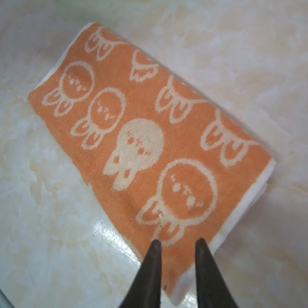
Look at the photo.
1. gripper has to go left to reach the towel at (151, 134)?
Yes
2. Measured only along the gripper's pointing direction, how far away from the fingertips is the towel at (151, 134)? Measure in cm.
9.2cm
